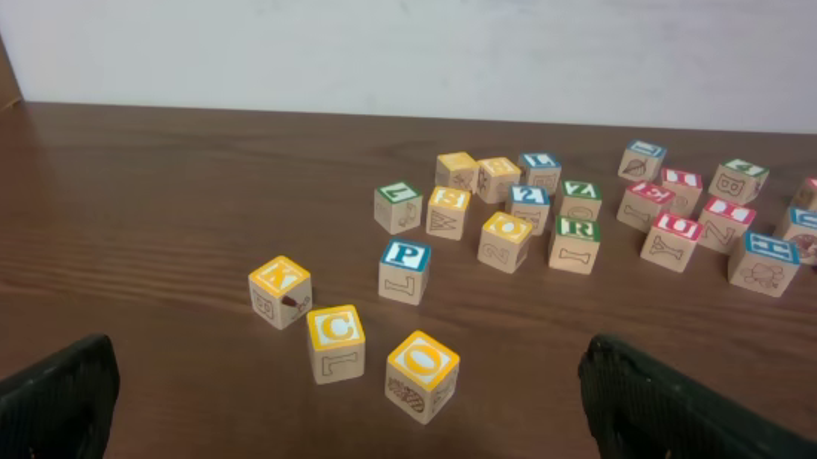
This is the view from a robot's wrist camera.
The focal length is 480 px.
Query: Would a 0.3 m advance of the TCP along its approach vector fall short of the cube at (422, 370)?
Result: No.
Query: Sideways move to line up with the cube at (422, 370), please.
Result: Right 4.1 cm.
